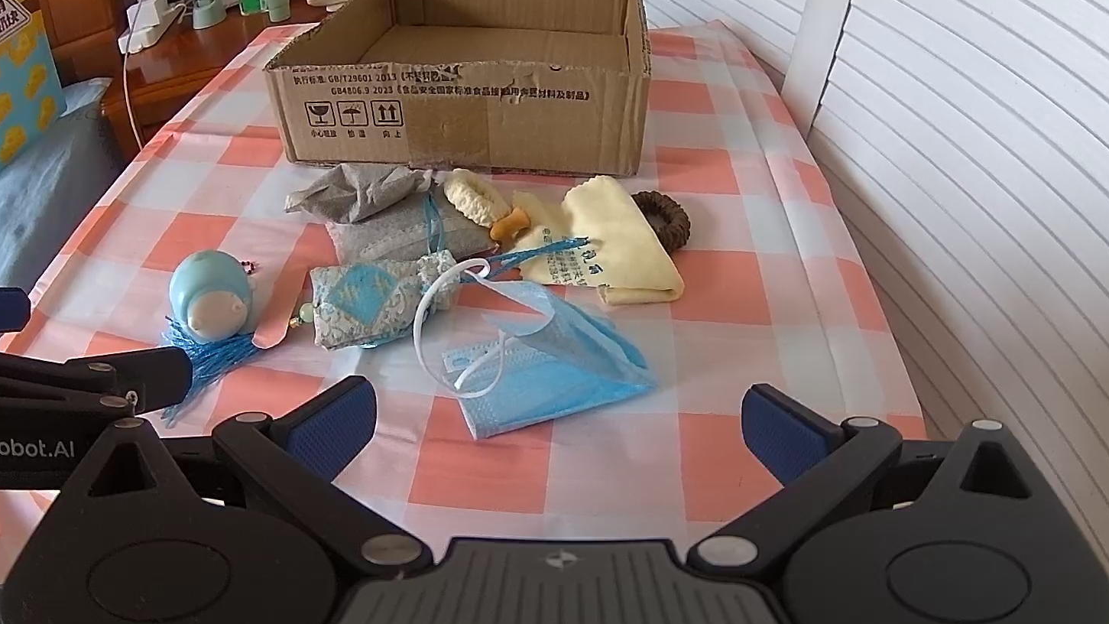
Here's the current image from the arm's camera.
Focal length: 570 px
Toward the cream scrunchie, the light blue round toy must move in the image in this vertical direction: up.
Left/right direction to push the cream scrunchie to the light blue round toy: left.
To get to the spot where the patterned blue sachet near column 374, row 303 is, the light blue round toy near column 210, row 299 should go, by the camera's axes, 8 centimeters right, 0 centimeters down and 2 centimeters forward.
